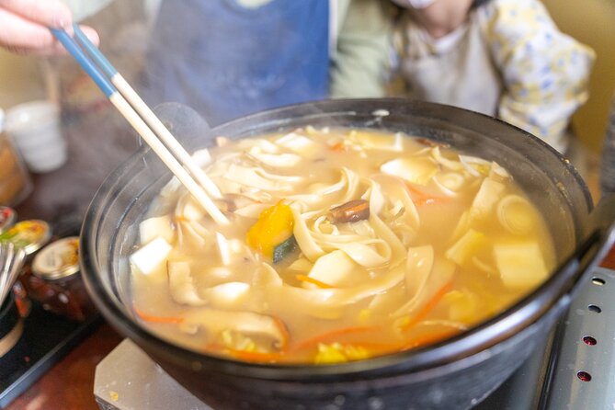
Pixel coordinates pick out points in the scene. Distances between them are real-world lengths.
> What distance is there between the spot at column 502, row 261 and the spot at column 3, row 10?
39.3 centimetres
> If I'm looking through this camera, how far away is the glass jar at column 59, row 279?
63.3 centimetres
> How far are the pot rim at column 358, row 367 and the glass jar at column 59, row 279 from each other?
34.4 centimetres
